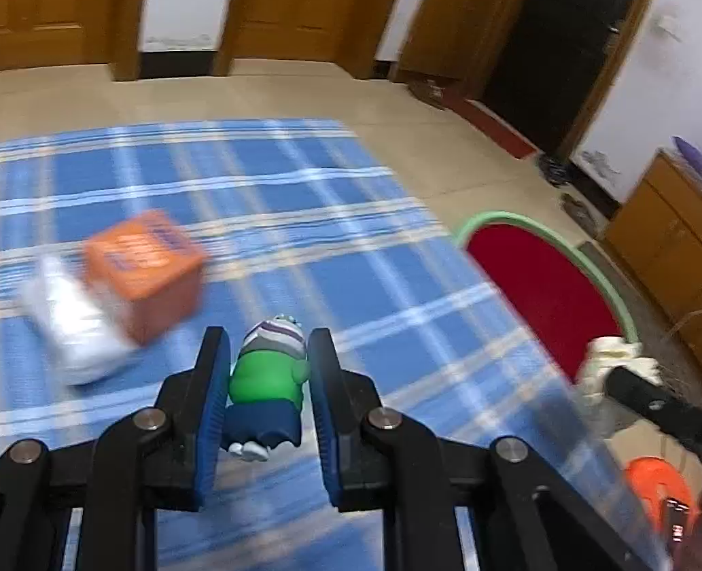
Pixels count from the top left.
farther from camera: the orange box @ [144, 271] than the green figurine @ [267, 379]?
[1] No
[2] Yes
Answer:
2
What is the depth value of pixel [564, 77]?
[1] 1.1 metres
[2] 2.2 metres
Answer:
2
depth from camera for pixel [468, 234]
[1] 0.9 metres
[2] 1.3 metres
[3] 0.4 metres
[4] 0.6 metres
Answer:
3
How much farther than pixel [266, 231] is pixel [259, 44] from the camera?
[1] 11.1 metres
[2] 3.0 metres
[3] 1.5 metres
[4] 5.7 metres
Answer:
3
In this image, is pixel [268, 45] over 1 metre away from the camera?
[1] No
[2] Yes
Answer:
2
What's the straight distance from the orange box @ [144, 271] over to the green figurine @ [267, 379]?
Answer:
0.1 metres.
